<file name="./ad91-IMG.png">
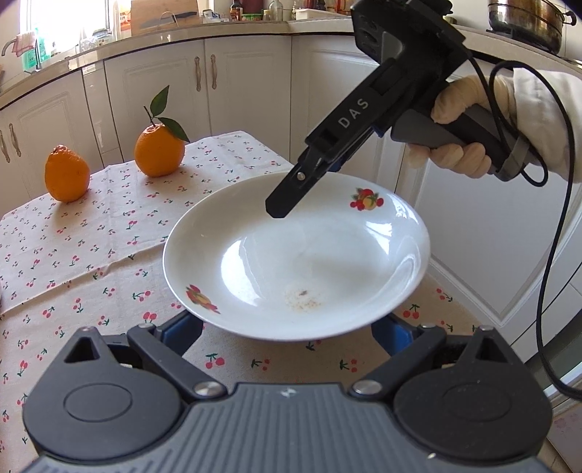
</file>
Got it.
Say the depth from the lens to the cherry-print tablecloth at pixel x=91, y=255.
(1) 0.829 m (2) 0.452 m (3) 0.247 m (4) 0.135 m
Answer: (3) 0.247 m
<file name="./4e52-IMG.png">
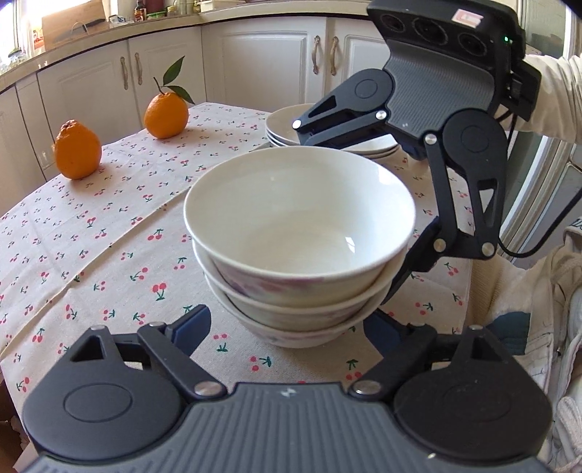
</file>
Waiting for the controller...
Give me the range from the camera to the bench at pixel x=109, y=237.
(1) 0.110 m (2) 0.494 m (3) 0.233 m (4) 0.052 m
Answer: (3) 0.233 m
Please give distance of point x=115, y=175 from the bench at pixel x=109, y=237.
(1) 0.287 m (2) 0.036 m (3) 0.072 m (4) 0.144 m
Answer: (4) 0.144 m
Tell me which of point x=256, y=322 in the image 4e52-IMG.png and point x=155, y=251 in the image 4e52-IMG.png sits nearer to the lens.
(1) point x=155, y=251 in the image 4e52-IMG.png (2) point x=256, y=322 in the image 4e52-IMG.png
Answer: (2) point x=256, y=322 in the image 4e52-IMG.png
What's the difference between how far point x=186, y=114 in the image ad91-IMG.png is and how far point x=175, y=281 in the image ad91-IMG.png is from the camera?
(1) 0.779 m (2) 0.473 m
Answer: (1) 0.779 m
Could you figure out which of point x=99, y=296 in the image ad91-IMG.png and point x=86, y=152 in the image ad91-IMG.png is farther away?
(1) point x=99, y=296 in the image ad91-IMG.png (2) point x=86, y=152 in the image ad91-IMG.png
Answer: (2) point x=86, y=152 in the image ad91-IMG.png
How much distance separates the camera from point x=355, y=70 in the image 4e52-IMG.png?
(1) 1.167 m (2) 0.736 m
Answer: (2) 0.736 m
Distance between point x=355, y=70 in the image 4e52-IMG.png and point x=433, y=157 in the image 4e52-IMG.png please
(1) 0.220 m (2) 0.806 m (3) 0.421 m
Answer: (2) 0.806 m
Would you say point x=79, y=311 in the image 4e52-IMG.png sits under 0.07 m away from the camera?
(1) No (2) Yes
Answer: (1) No
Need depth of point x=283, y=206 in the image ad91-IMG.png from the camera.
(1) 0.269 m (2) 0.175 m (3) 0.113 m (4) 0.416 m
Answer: (2) 0.175 m
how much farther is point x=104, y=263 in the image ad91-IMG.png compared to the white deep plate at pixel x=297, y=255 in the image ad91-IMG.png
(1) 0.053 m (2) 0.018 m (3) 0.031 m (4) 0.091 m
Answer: (1) 0.053 m
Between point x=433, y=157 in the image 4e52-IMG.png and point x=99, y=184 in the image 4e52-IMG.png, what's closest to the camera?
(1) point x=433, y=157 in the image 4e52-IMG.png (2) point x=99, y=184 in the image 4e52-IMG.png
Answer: (1) point x=433, y=157 in the image 4e52-IMG.png
